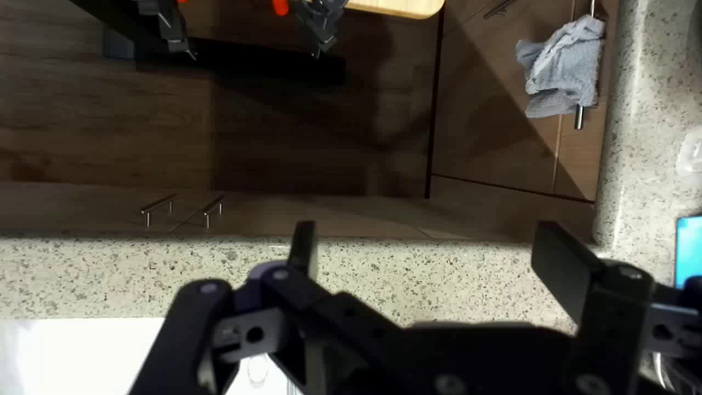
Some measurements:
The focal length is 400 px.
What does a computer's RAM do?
Temporarily stores data in use
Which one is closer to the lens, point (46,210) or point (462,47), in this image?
Closer: point (46,210)
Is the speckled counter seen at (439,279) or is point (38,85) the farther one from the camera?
Probably point (38,85).
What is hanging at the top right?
It is a grey cloth hanging on a handle.
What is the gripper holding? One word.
Nothing
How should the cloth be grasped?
Pinch a loose fold gently
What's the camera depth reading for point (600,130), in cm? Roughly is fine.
Somewhere near 58 cm.
